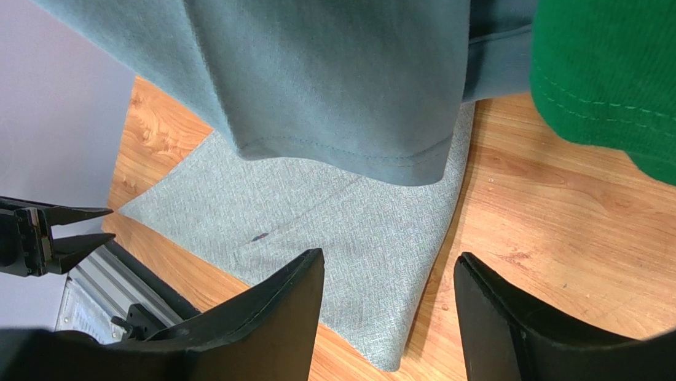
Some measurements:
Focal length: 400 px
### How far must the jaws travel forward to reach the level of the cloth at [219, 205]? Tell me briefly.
Along the tool axis, the cloth at [219, 205] sits beyond the tool tip by 21.7 cm.

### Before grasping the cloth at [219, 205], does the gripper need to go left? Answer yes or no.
Yes

